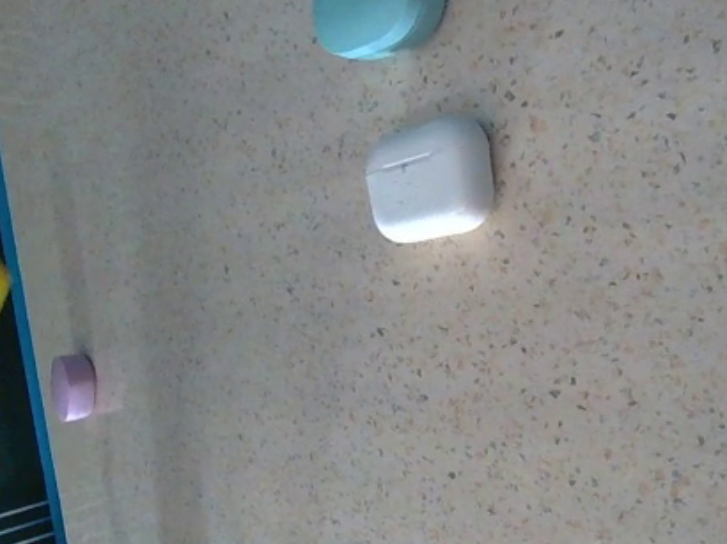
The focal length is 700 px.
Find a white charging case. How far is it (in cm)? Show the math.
Location: (428, 172)
Edges: (420, 126), (442, 236)
Size in pixels = √((442 - 420)² + (236 - 126)²) = 112 px
True size ≈ 4.3 cm
Distance from the camera = focal length · true size / size in pixels = 700 · 4.3 / 112 = 26.9 cm
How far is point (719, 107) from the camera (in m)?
0.209
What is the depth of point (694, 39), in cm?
21.1
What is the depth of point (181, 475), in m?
0.501
